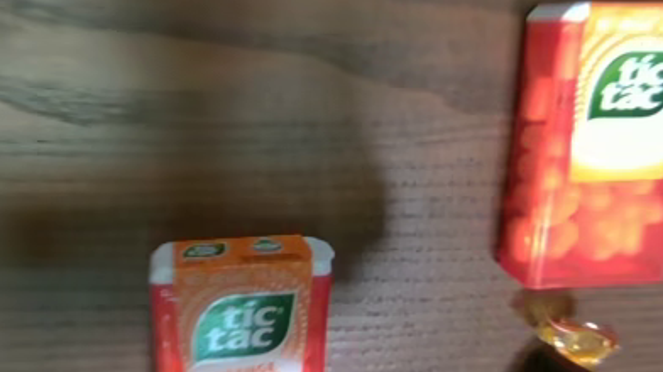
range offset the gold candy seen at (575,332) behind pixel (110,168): 0.037 meters
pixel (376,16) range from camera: 0.123 meters
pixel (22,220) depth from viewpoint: 0.113 meters
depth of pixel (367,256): 0.138 meters
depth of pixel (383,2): 0.123 meters
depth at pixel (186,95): 0.116 meters
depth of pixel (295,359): 0.121 meters
